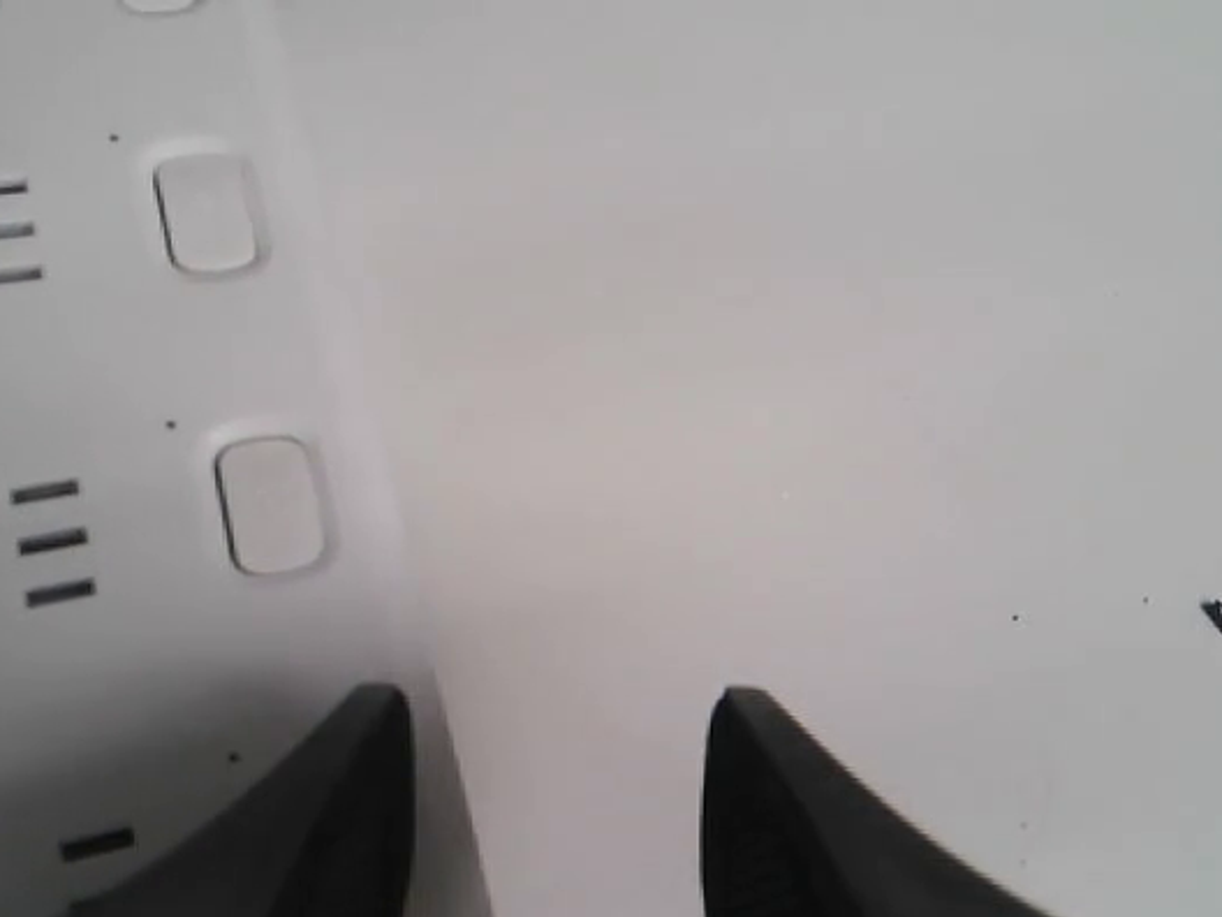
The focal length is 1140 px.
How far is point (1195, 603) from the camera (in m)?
0.204
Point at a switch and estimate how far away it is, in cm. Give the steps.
Position in the image: (267, 503)
Edges: (257, 435), (285, 574)
Span in the image = √((285 - 257)² + (574 - 435)²) = 142 px
True span ≈ 1.9 cm
Distance from the camera = focal length × true span / span in the image = 1140 × 1.9 / 142 = 15.3 cm
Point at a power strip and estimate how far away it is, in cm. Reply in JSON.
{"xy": [15, 698], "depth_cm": 13.2}
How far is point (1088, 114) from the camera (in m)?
0.235
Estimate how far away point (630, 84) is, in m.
0.213
